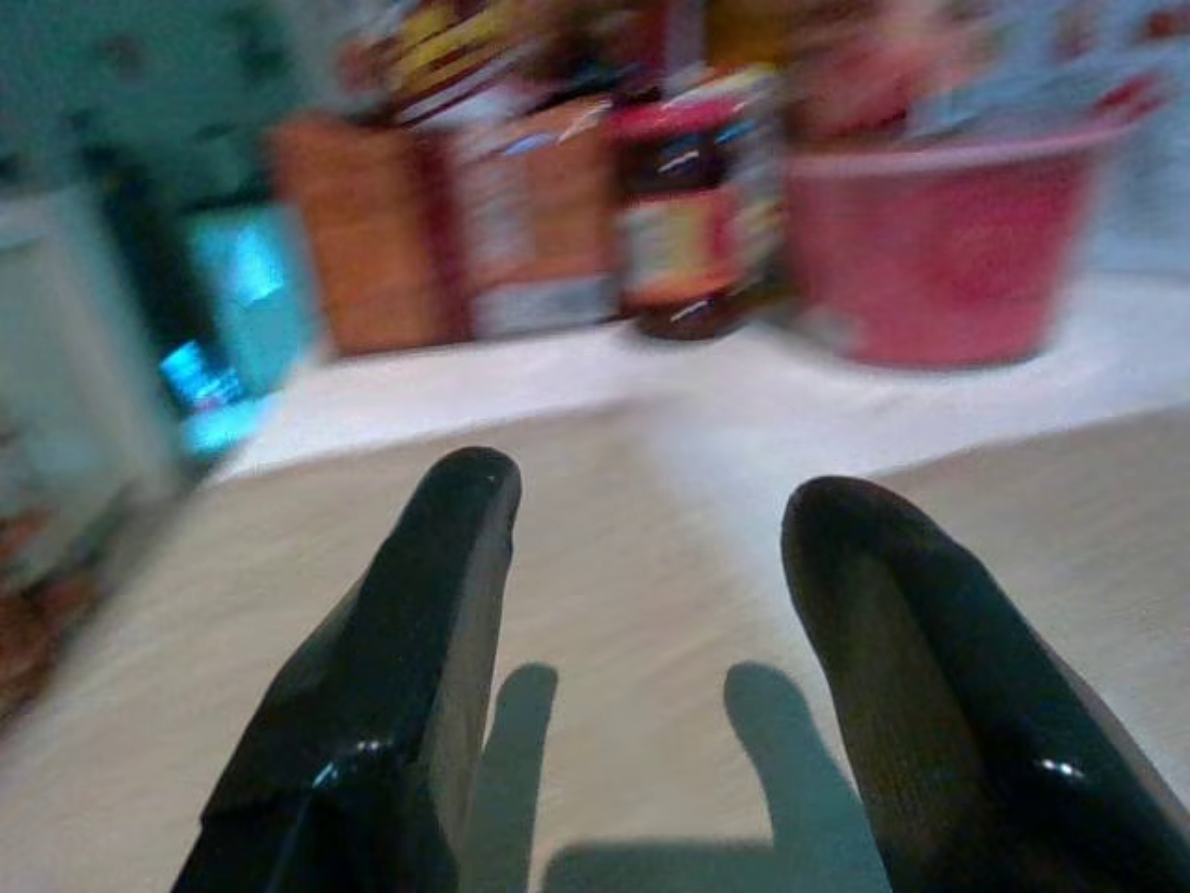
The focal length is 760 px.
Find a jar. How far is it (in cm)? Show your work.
Pixel: (675, 214)
Opposite edges: (672, 103), (683, 339)
Span in the image = √((683 − 672)² + (339 − 103)²) = 236 px
Actual span ≈ 10.7 cm
Depth = focal length × actual span / span in the image = 760 × 10.7 / 236 = 34.5 cm
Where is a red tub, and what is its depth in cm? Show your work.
Pixel: (926, 252)
Opposite edges: (955, 141), (979, 363)
Span in the image = √((979 − 955)² + (363 − 141)²) = 223 px
Actual span ≈ 8.3 cm
Depth = focal length × actual span / span in the image = 760 × 8.3 / 223 = 28.3 cm
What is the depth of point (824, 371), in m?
0.317
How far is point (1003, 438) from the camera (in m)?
0.242
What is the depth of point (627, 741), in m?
0.147
